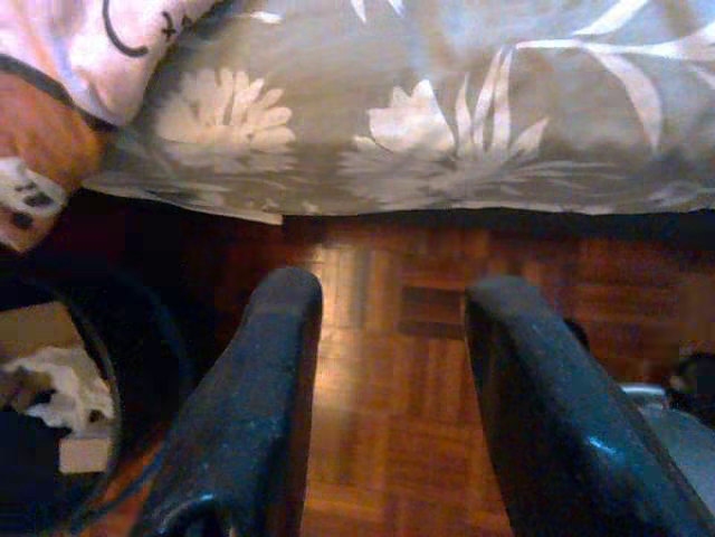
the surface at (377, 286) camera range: 718 mm
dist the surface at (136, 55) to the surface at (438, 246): 506 mm
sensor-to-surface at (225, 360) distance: 67 mm
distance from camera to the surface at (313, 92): 293 mm
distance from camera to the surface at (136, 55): 272 mm
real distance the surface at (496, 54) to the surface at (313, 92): 115 mm
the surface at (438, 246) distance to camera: 696 mm
